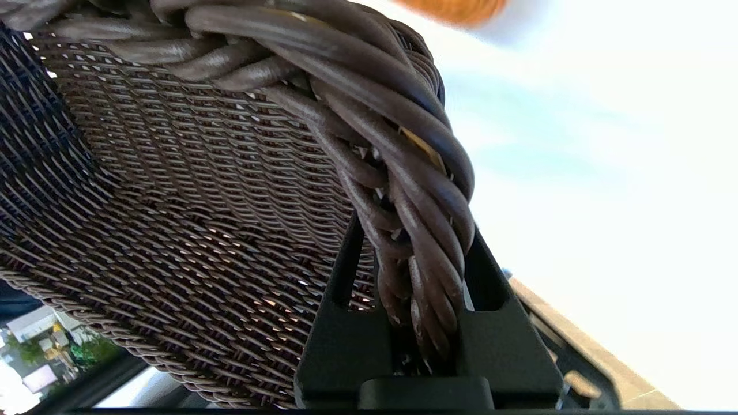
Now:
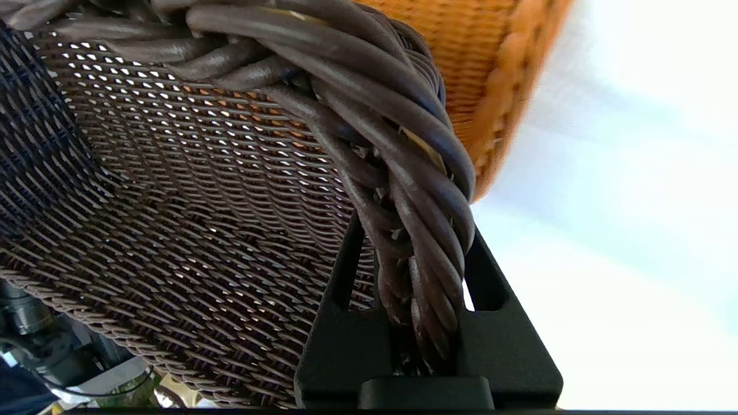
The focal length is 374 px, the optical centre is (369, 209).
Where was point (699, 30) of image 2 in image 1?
out of view
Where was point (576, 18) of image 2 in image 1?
out of view
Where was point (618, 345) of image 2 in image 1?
[596, 239]
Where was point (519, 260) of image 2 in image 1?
[512, 148]
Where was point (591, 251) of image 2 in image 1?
[584, 136]
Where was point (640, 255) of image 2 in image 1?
[632, 139]
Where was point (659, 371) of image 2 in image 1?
[631, 265]
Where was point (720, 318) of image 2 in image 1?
[699, 205]
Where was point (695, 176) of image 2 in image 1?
[702, 45]
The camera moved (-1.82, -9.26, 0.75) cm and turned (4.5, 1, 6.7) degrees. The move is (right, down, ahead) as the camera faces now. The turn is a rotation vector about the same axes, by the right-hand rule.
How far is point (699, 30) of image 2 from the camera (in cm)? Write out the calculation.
In image 1: out of view, so can't triangulate
Estimated depth ≈ 22.7 cm
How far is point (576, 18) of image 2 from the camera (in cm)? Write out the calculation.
In image 1: out of view, so can't triangulate
Estimated depth ≈ 25.4 cm
